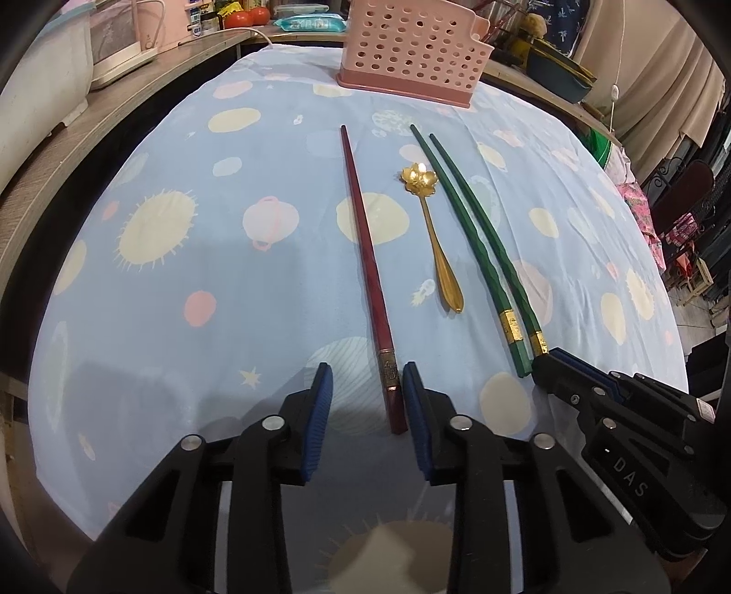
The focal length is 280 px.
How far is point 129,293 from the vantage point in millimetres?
121

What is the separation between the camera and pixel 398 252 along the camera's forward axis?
162mm

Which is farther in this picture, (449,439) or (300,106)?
(300,106)

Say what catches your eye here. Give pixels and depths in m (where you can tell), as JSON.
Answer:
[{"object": "pink perforated utensil holder", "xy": [411, 50]}, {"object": "gold flower-bowl spoon", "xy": [434, 233], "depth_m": 0.174}, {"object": "white appliance", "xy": [123, 41]}, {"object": "wooden counter", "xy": [92, 119]}, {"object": "dark red chopstick", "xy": [365, 246], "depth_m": 0.159}]

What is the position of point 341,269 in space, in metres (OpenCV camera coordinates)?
(-0.013, -0.014, 0.150)

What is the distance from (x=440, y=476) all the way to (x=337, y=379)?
0.07m

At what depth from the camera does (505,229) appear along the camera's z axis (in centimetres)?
18.9

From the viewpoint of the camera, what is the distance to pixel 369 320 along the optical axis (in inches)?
5.47

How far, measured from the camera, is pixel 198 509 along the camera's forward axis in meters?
0.04

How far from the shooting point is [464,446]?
6.8cm

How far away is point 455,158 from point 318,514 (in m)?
0.27

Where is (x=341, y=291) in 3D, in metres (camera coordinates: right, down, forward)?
(-0.013, -0.003, 0.144)

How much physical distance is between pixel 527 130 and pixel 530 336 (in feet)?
1.14

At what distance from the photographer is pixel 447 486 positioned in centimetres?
10.5

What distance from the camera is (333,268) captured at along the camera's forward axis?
150mm

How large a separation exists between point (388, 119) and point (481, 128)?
12.3 centimetres

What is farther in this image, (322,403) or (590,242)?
(590,242)

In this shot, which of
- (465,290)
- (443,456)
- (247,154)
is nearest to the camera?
(443,456)
